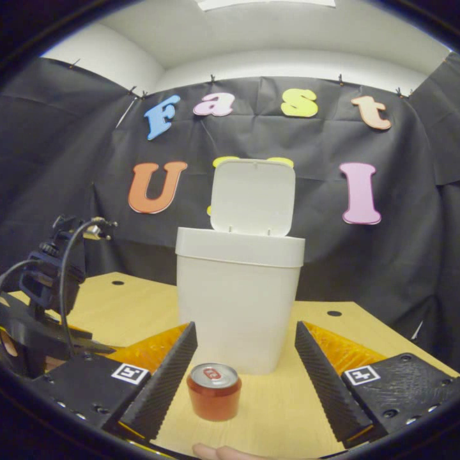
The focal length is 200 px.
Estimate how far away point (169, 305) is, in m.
0.60
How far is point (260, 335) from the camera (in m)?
0.29
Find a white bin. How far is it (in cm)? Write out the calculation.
Position in the image: (240, 259)
Edge pixels: (178, 258), (299, 272)
Apparent span = √((299 - 178)² + (272 - 258)²) = 122 px
Actual span ≈ 18.2 cm
Depth = focal length × actual span / apparent span = 200 × 18.2 / 122 = 29.8 cm
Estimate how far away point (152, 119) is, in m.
0.91
